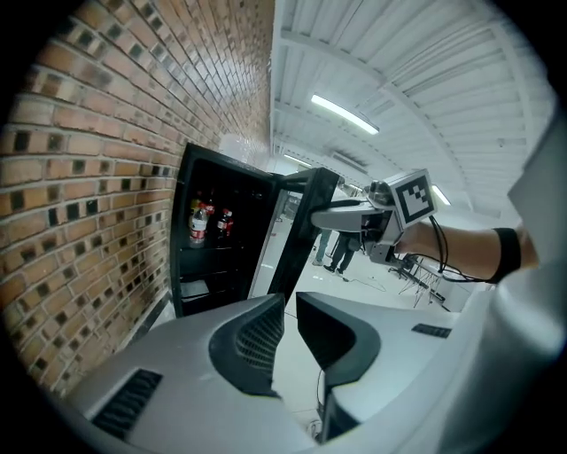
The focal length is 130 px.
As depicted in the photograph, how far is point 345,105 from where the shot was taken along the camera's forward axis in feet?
6.108

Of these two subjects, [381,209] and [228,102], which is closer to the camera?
[381,209]

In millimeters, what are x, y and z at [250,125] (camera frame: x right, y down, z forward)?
(-486, -1268, 1515)

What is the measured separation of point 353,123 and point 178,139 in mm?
3169

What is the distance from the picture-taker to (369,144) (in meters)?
2.800

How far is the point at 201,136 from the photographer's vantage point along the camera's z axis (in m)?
0.689

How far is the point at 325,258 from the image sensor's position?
112.63 inches

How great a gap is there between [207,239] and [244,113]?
1.348 meters

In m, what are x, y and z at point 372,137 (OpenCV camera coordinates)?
(1.975, -1.935, 2.490)

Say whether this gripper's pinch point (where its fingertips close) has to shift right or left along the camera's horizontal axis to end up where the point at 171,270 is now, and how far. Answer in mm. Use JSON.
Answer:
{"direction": "left", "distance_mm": 413}

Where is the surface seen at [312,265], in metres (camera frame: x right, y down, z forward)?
(0.448, 0.786, 2.292)

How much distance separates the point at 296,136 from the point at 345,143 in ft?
5.522

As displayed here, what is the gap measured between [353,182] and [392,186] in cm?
569.9

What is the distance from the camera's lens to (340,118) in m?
2.329

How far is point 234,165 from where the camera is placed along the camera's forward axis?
0.405 meters

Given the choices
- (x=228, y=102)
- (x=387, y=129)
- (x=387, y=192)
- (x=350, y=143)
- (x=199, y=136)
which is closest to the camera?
(x=387, y=192)

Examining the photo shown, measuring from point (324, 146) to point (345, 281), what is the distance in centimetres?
403.9

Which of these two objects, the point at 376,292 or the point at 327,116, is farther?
the point at 327,116

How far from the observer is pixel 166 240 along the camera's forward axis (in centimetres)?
66.2

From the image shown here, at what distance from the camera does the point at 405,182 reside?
0.136 m

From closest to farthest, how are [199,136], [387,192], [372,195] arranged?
[387,192] → [372,195] → [199,136]

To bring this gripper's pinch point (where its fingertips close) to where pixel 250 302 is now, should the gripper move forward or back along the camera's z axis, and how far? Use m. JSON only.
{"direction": "back", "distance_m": 0.026}

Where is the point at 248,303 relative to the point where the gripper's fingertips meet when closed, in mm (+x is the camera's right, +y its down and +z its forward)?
(-35, 4, -27)

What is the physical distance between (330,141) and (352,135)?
33.83 inches

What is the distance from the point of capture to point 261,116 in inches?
72.59

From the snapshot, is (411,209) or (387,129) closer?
(411,209)

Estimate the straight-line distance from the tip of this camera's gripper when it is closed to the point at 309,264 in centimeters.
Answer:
233.5
